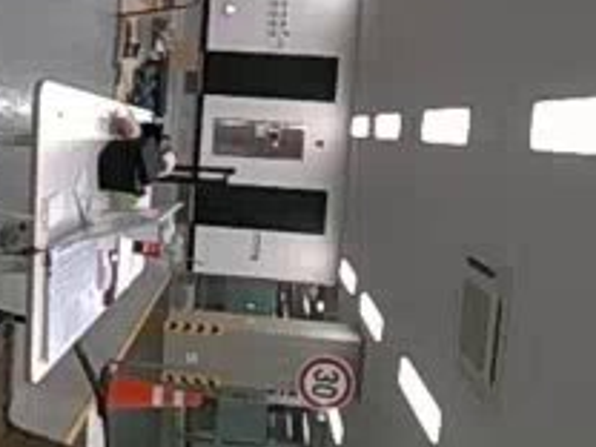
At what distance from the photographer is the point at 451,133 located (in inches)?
207.90

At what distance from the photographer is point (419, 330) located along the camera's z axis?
5.846 m

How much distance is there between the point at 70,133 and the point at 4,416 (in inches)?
40.53

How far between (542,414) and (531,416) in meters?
0.128

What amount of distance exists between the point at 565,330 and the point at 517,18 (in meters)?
1.981

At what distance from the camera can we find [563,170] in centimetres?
352.2

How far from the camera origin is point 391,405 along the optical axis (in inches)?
262.27

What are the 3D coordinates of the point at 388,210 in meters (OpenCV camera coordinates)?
(0.977, -0.159, 7.225)

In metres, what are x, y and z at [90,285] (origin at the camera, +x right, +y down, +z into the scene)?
(-0.528, 0.158, 1.534)

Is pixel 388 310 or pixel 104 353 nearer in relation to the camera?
pixel 104 353

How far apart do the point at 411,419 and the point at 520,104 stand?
10.473 ft

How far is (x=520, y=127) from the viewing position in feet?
13.267

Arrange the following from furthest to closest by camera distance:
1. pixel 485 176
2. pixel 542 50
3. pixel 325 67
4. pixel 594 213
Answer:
pixel 325 67
pixel 485 176
pixel 542 50
pixel 594 213

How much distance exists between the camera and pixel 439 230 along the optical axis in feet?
17.858

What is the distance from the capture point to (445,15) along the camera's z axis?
5.525 meters

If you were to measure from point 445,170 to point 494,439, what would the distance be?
2.147 metres

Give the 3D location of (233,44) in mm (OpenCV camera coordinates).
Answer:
(-960, -2657, 8989)

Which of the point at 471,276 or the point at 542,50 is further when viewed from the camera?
the point at 471,276

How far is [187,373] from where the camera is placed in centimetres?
769.3

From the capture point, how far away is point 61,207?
4.150ft

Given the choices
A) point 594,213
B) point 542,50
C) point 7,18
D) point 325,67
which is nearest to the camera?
point 7,18

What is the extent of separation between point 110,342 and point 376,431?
3.289 metres

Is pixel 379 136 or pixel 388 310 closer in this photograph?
pixel 388 310
